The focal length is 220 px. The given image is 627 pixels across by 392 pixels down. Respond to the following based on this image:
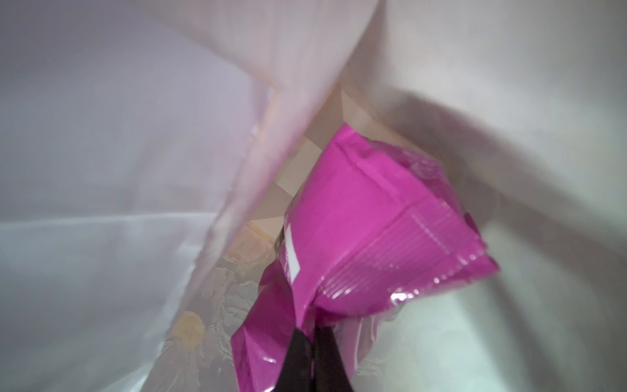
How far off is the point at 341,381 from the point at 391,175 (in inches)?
2.28

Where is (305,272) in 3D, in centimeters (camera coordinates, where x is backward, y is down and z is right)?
(-8.2, 2.7, -0.2)

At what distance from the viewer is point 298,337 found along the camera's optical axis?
7.6 cm

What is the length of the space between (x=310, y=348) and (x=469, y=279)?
5.6cm

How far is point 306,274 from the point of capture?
0.08 meters

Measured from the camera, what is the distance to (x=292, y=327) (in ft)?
0.30

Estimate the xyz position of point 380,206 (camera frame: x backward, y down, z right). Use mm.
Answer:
(-72, 4, 22)

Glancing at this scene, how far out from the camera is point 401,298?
7.6 cm

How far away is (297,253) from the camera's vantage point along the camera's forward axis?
0.287ft

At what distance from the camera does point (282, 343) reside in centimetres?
8.8

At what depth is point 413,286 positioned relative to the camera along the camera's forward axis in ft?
0.24

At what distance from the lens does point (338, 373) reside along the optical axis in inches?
2.44

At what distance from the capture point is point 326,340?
0.07 metres

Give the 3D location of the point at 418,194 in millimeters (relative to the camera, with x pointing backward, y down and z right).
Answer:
(-69, 0, 34)
